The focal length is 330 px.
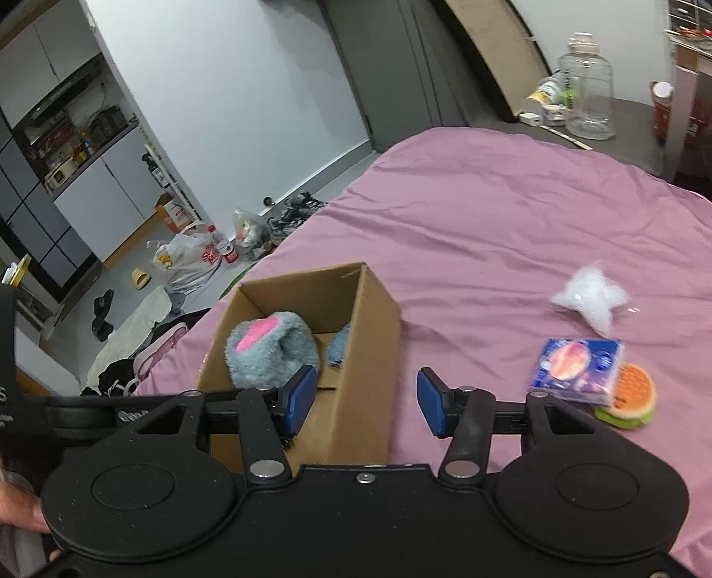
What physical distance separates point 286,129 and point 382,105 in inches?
17.78

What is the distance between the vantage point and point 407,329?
32.8cm

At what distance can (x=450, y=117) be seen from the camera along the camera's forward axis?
3.743 feet

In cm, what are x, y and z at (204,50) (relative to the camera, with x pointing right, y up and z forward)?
(-61.0, 92.0, 89.3)

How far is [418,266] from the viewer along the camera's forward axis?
0.38 m

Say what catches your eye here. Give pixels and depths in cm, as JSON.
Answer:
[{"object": "blue packet", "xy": [576, 371], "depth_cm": 20.5}, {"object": "burger-shaped toy", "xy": [632, 400], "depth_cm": 17.5}]

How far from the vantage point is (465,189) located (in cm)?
44.0

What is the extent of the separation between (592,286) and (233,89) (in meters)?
1.34

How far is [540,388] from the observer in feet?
0.73

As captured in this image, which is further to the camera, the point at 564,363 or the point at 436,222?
the point at 436,222

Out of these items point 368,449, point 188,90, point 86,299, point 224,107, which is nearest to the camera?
point 368,449

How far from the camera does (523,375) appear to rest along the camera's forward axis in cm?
25.3

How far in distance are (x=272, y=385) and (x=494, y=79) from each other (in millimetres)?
715

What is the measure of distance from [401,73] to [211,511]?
56.91 inches

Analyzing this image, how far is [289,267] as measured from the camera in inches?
18.13

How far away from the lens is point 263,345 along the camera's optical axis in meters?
0.28

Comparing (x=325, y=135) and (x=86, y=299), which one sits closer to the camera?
(x=325, y=135)

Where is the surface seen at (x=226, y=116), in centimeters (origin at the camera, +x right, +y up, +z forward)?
(-55.1, 69.7, 109.3)
